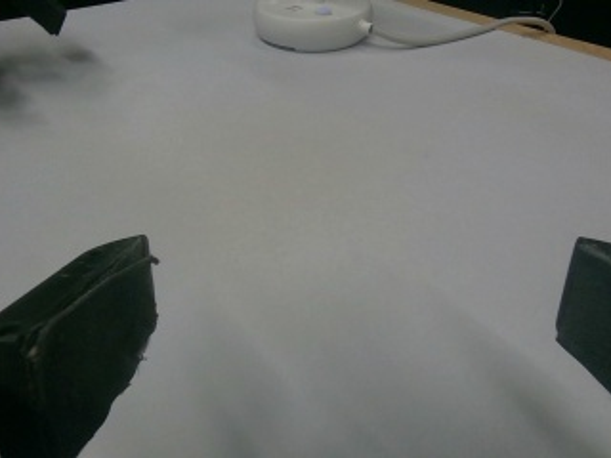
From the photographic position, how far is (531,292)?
0.18 metres

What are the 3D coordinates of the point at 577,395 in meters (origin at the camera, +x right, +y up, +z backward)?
(0.097, -0.060, -0.145)

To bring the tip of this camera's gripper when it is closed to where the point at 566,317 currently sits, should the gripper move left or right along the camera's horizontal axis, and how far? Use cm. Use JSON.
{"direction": "right", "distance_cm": 4.5}

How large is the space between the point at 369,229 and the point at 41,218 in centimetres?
17.3

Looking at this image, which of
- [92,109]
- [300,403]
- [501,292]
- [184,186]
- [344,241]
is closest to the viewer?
[300,403]

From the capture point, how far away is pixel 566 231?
20.7 cm

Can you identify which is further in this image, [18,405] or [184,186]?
[184,186]

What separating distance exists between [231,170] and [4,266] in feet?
0.40

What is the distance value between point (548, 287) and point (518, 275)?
0.043ft

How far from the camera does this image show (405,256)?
197 millimetres

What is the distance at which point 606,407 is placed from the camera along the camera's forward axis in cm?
14.2

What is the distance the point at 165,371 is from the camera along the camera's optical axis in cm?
15.7

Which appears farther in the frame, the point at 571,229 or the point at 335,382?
the point at 571,229

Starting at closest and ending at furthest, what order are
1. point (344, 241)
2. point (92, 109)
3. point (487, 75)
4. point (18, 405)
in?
1. point (18, 405)
2. point (344, 241)
3. point (92, 109)
4. point (487, 75)

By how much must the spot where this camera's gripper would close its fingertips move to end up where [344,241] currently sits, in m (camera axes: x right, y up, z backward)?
(0.009, 0.000, -0.093)

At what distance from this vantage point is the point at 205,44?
0.40 metres

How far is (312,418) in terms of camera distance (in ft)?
0.47

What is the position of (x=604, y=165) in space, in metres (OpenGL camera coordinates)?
(0.183, 0.039, -0.249)

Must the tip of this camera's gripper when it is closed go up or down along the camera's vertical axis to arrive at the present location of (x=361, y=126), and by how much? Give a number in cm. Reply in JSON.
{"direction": "up", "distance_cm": 7.7}

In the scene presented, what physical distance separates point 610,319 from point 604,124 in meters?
0.27

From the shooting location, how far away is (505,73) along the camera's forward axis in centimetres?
34.7

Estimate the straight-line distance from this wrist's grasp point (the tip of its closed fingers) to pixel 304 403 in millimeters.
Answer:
66

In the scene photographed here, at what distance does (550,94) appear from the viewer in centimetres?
31.8

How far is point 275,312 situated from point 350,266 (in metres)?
0.04

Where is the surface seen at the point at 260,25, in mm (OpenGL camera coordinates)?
(-42, 192, -391)

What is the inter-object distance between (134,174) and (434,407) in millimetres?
205
